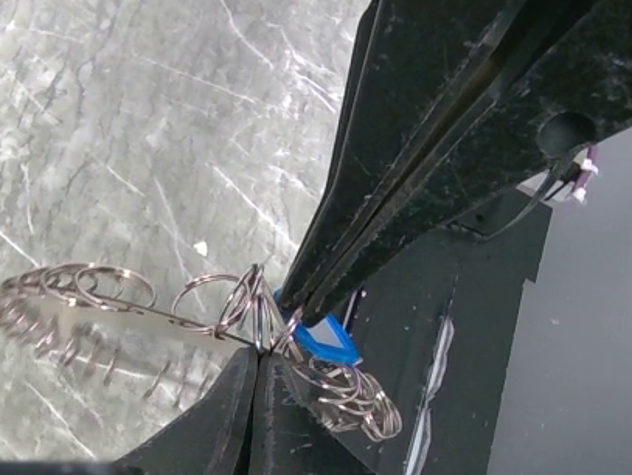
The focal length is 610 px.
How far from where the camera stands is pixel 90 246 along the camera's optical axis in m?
0.366

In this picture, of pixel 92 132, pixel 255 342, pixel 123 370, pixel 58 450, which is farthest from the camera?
pixel 92 132

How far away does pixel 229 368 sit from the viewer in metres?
0.126

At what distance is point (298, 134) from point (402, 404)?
0.199 meters

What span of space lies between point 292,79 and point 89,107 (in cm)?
14.5

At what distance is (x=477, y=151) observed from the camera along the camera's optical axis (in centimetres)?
10.2

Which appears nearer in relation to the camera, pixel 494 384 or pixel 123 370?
pixel 123 370

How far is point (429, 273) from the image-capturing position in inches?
16.83

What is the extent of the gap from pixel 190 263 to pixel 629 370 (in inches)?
12.98

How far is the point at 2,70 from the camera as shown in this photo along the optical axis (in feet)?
1.271

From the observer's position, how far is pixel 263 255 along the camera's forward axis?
398 millimetres

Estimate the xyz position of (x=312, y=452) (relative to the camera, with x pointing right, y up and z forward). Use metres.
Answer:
(0.000, -0.030, 0.083)

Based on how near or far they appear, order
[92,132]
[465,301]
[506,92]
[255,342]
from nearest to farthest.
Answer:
[506,92] → [255,342] → [92,132] → [465,301]

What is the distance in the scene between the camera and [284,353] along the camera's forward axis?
0.478ft

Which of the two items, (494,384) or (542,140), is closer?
(542,140)

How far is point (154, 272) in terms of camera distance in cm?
37.3

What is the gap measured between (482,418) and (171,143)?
276mm

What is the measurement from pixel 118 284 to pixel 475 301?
24.2cm

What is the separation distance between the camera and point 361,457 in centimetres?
36.9

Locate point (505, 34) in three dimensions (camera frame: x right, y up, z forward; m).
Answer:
(0.027, 0.028, 0.090)

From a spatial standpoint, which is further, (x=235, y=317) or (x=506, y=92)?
(x=235, y=317)

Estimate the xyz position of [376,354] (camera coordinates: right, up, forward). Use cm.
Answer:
(3.9, -7.7, 39.6)

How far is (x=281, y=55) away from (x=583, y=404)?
332 millimetres
